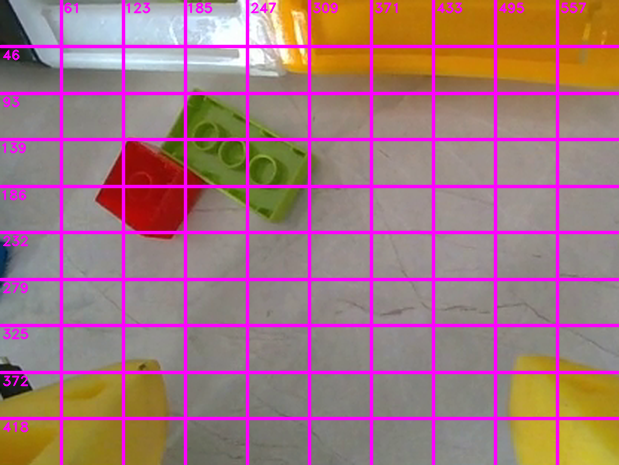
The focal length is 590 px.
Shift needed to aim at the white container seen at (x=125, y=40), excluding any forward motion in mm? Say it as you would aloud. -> eighty-five millimetres left, fourteen millimetres up
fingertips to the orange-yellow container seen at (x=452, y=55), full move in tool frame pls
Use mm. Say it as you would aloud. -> forty millimetres right, twenty-one millimetres up, one hundred twenty-three millimetres forward
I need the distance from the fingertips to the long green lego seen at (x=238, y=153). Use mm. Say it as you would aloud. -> one hundred sixty-three millimetres
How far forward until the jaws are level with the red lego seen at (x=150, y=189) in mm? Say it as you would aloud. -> one hundred forty-five millimetres
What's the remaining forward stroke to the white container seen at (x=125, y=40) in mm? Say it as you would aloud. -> one hundred seventy millimetres
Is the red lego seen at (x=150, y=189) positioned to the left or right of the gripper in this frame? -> left
